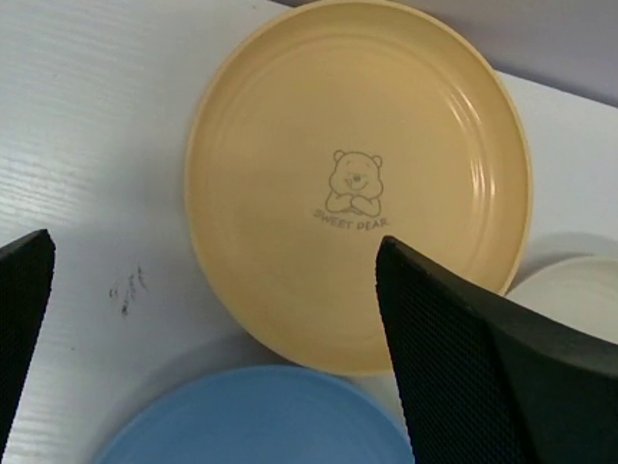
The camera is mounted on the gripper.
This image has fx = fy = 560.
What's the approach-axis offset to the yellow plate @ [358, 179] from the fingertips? 0.118 metres more.
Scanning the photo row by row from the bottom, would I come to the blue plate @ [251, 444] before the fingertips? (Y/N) Y.
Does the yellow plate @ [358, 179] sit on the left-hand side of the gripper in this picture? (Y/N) N
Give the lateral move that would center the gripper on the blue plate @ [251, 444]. It's 0.015 metres right.
